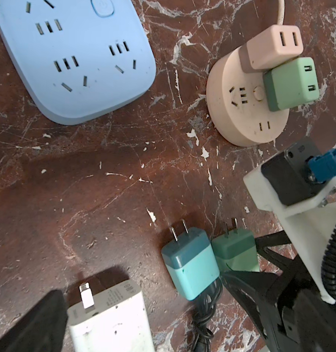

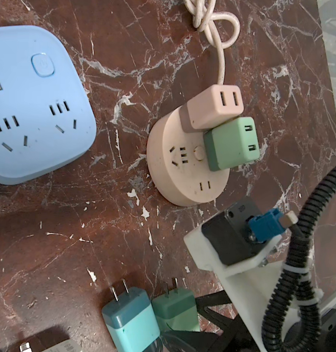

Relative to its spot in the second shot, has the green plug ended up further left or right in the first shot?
right
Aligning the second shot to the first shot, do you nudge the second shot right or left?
right
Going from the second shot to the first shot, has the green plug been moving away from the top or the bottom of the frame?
the bottom
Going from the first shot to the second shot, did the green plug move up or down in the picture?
down
